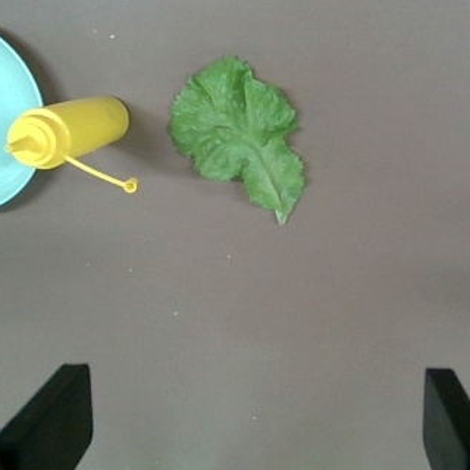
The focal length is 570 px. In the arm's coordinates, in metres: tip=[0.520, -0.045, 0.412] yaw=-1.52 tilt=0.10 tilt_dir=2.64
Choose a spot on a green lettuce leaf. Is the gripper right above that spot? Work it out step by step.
Green lettuce leaf: at (232, 119)
Where the gripper would land: (306, 153)
Error right in the picture ≈ -0.070 m
Error up in the picture ≈ 0.035 m
Picture right, in the arm's axes = (cos(yaw), sin(yaw)) = (cos(-1.52), sin(-1.52)) = (0.051, -0.999)
Picture up, in the arm's axes = (-sin(yaw), cos(yaw)) = (0.999, 0.051)
Move = error right × picture right + error up × picture up = -0.070 × (0.051, -0.999) + 0.035 × (0.999, 0.051) = (0.031, 0.072) m
Target = tip + move = (0.520, -0.045) + (0.031, 0.072) = (0.551, 0.027) m
Length of the move = √(0.031² + 0.072²) = 0.078 m
Lined up (within 0.02 m)? 0.078 ≥ 0.02, so no
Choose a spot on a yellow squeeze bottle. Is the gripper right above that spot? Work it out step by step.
Yellow squeeze bottle: at (50, 135)
Where the gripper would land: (306, 153)
Error right in the picture ≈ -0.186 m
Error up in the picture ≈ 0.037 m
Picture right, in the arm's axes = (cos(yaw), sin(yaw)) = (cos(-1.52), sin(-1.52)) = (0.051, -0.999)
Picture up, in the arm's axes = (-sin(yaw), cos(yaw)) = (0.999, 0.051)
Move = error right × picture right + error up × picture up = -0.186 × (0.051, -0.999) + 0.037 × (0.999, 0.051) = (0.027, 0.188) m
Target = tip + move = (0.520, -0.045) + (0.027, 0.188) = (0.547, 0.143) m
Length of the move = √(0.027² + 0.188²) = 0.190 m
Lined up (within 0.02 m)? 0.190 ≥ 0.02, so no
